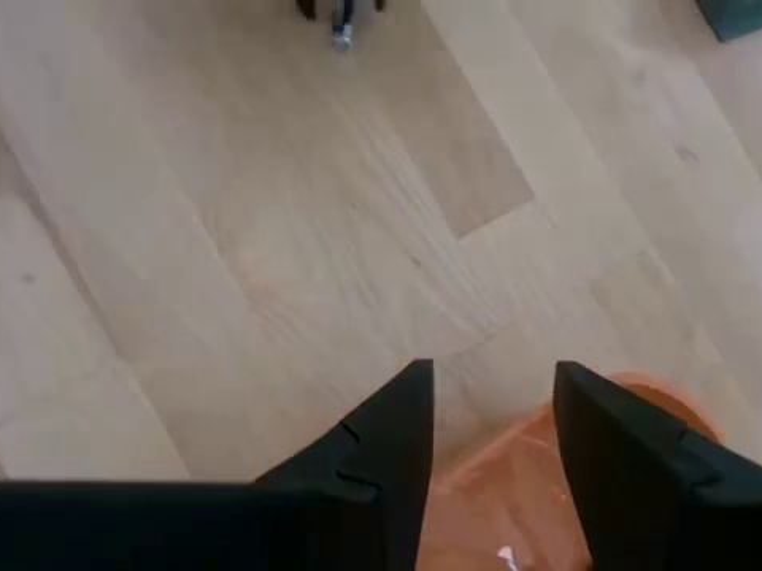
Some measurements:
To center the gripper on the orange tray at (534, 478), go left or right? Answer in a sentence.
With the gripper as reference, the orange tray at (534, 478) sits to the right.
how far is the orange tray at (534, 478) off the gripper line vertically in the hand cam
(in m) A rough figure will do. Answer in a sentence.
Looking through the wrist camera, the vertical separation between the gripper's forward line and the orange tray at (534, 478) is 0.10m down.
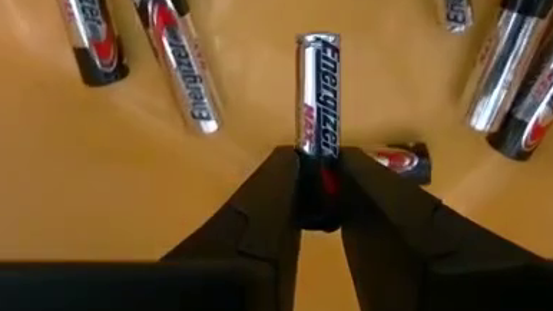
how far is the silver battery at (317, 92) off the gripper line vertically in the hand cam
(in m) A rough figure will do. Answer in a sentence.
Looking through the wrist camera, the vertical separation between the gripper's forward line and the silver battery at (317, 92) is 0.02m up.
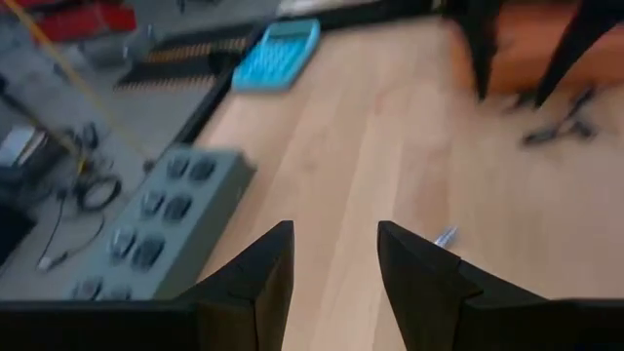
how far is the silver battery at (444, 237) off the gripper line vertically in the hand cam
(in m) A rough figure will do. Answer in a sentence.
Looking through the wrist camera, the vertical separation between the gripper's forward line and the silver battery at (444, 237) is 0.08m down.
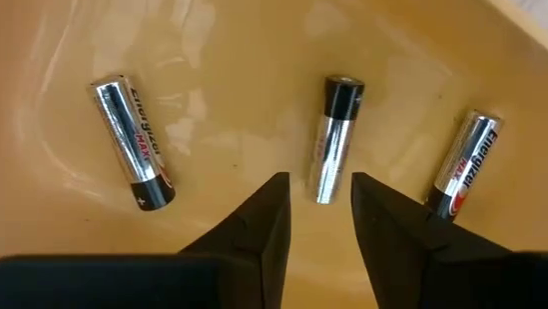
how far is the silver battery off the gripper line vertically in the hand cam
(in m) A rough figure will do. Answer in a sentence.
Looking through the wrist camera, the vertical separation between the gripper's forward line and the silver battery is 0.01m up.
